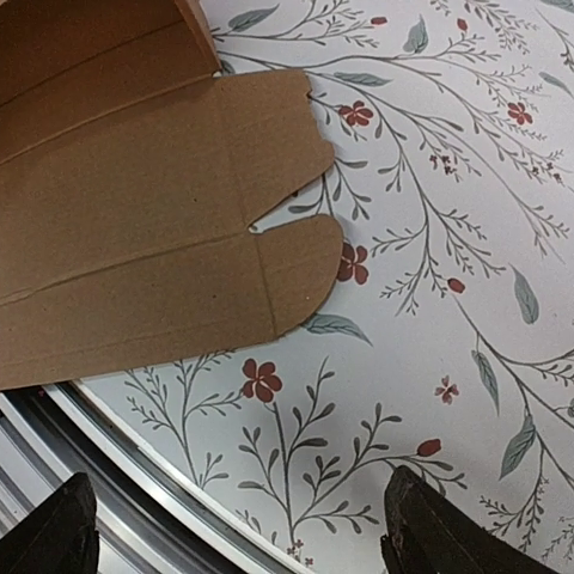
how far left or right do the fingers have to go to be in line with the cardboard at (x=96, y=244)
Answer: Left: 7.0 cm.
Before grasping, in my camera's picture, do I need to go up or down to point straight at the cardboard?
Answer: Up.
